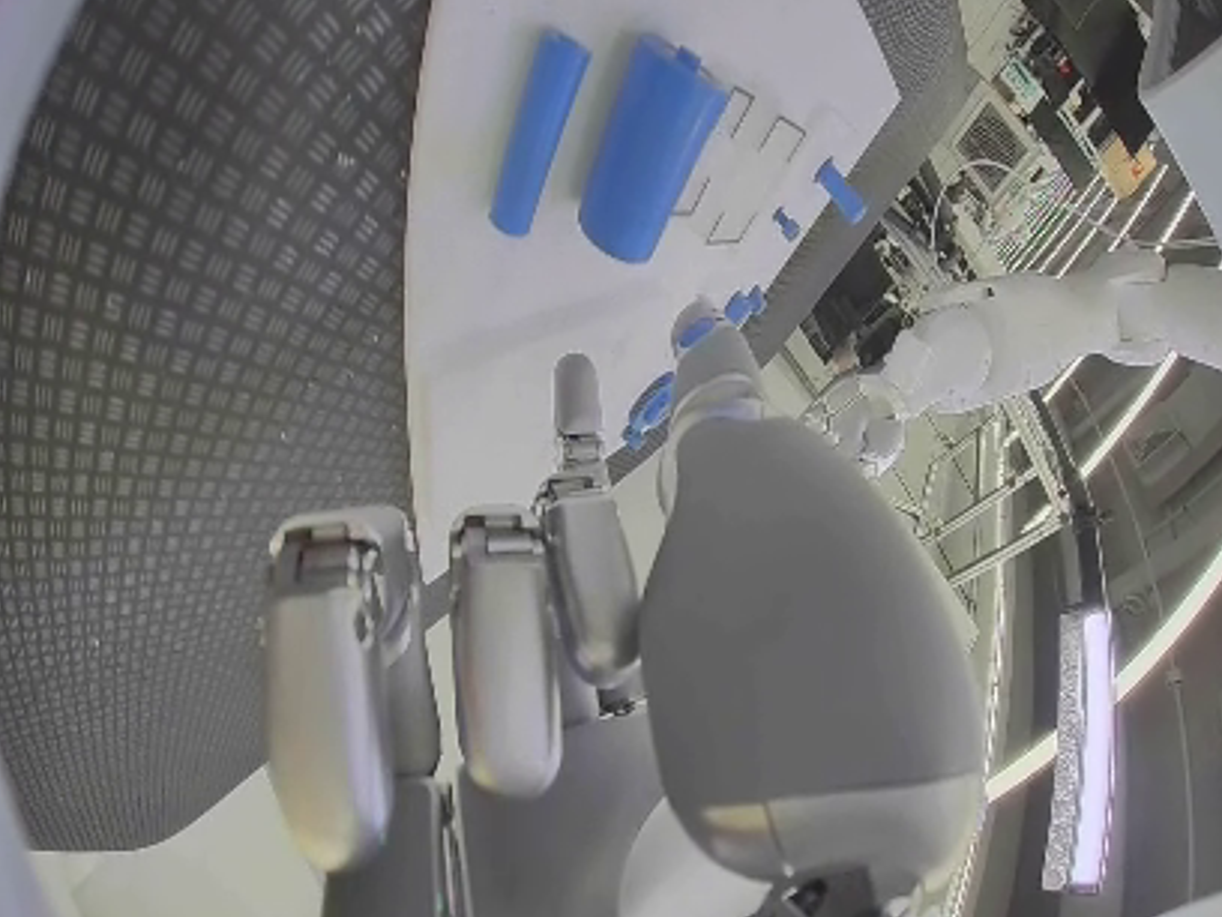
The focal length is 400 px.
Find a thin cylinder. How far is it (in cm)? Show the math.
Pixel: (543, 130)
Edges: (502, 233), (568, 37)
Apparent span = √((568 - 502)² + (233 - 37)²) = 207 px
True span ≈ 5.1 cm
Depth = focal length · true span / apparent span = 400 · 5.1 / 207 = 9.9 cm
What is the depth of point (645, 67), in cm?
10.3
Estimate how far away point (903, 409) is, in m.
0.41
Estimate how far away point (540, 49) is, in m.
0.08
